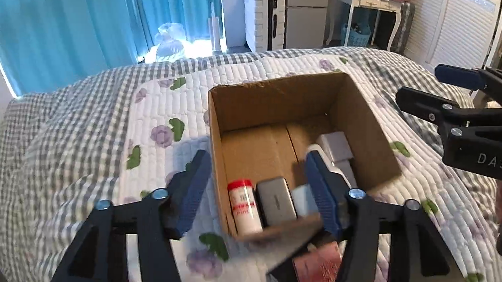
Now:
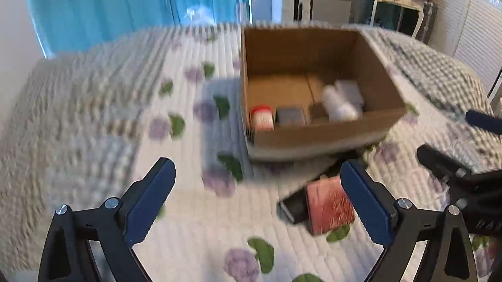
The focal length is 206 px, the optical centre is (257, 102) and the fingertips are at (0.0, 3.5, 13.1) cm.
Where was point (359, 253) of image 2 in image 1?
out of view
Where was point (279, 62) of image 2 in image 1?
[256, 117]
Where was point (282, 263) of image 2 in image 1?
out of view
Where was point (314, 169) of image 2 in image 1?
[300, 237]
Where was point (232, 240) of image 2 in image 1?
out of view
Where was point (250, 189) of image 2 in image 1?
[237, 265]
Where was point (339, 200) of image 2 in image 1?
[328, 268]
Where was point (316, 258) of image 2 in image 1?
out of view
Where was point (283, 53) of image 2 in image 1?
[260, 107]
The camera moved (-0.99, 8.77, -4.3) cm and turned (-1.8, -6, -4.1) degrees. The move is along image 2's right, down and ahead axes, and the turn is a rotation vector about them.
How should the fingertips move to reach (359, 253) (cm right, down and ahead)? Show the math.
In image 1: out of view, so can't triangulate
Estimated depth ~ 18.6 cm
Right of the camera ~ 13.2 cm
Down from the camera ~ 19.6 cm
Offset = (right, down, depth) - fingertips = (13.2, 19.6, 18.6) - (0.0, 3.5, 13.1) = (13.2, 16.1, 5.5) cm
Between the fingers? no
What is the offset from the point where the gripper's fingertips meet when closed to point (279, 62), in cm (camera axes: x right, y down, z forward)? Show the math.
In image 1: (256, 117)
Lens distortion: small
Corrected for the turn = (256, 117) rotated by (1.8, 6, 4.1) degrees = (277, 111)
Disparity in y = 111 - 62 = 49 px
Pixels from centre = 111 - 102 = 9 px
Depth = (focal length * move down - pixels from centre * move ahead) / disparity = (206 * 8.77 - 9 * (-4.3)) / 49 = (1806.62 - (-38.7)) / 49 = 1845.32 / 49 = 37.7 cm
Right of the camera ~ 4.2 cm
Down from the camera ~ -7.4 cm
Offset = (right, down, depth) - fingertips = (4.2, -7.4, 37.7) - (0.0, 3.5, 13.1) = (4.2, -10.9, 24.6) cm
Between the fingers? no
